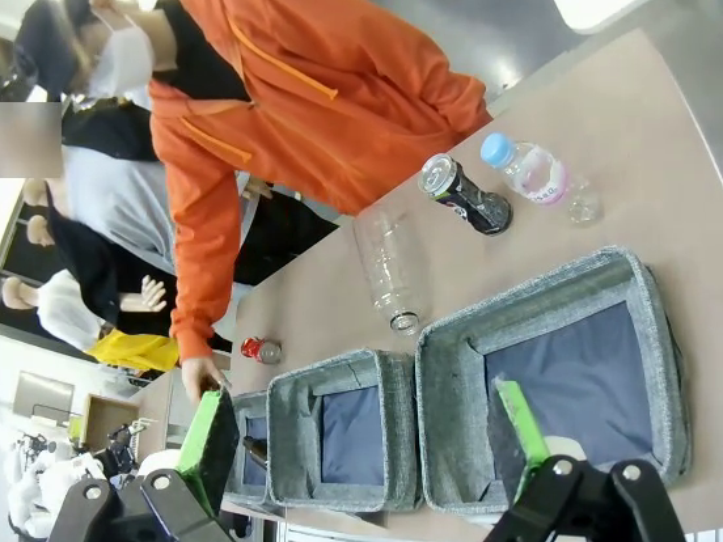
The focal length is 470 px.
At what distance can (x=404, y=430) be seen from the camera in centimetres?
59.4

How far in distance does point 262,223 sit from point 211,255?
1.541 feet

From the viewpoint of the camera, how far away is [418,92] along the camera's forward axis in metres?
0.715

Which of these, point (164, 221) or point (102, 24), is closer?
point (102, 24)

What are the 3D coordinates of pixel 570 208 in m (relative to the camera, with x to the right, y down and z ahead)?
(0.256, -0.076, 0.543)

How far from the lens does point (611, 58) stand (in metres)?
0.535

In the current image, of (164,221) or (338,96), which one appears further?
(164,221)

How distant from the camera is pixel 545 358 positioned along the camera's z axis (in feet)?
1.687

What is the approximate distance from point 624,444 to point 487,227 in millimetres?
329

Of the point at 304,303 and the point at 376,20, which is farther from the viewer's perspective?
the point at 304,303

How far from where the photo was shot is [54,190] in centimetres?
110.9

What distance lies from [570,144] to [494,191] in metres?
0.133

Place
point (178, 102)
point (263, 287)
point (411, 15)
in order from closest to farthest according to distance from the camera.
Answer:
point (178, 102) → point (263, 287) → point (411, 15)

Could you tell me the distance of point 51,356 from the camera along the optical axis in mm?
4619

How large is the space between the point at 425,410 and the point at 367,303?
31.8 centimetres

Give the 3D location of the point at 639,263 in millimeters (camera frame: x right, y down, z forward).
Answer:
(252, -7, 381)

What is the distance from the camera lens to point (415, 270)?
2.438ft

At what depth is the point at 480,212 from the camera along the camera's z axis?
1.954 feet

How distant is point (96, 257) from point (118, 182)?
0.213m

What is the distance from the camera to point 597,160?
0.526 metres

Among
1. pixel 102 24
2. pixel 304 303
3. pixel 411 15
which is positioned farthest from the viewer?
pixel 411 15

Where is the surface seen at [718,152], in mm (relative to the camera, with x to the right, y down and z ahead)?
(1068, -354, 1107)

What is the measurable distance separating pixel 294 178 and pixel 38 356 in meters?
5.205
